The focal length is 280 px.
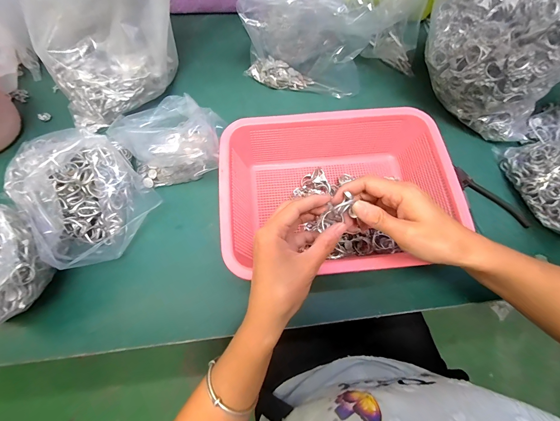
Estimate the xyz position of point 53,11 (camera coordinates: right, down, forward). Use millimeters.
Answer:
(-320, -282, 396)

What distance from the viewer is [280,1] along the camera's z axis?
1.127 feet

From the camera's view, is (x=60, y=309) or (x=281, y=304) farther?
(x=60, y=309)

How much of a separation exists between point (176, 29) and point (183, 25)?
1.9 centimetres

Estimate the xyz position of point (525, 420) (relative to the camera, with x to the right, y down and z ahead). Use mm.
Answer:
(189, 161, 215)

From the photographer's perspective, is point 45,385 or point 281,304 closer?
point 281,304

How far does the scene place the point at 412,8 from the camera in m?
0.411

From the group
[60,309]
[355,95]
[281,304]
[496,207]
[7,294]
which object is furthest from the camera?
[355,95]

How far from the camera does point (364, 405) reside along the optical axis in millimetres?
237

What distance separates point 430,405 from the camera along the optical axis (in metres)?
0.231

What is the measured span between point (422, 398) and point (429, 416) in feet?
0.058

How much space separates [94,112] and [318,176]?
375 millimetres

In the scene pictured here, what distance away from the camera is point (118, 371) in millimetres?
932

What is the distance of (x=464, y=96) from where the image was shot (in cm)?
42.7

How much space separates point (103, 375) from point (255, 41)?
107.7cm

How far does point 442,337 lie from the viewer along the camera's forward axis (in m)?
1.066

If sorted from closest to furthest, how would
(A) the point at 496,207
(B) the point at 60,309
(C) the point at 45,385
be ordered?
(B) the point at 60,309, (A) the point at 496,207, (C) the point at 45,385

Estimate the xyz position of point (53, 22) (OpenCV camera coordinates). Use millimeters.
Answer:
(-328, -273, 405)

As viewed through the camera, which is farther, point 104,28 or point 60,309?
point 104,28

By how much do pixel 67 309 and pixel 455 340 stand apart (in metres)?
1.201

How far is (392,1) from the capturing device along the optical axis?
1.361ft

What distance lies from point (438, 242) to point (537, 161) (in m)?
0.317

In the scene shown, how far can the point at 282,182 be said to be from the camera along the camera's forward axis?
0.449 m
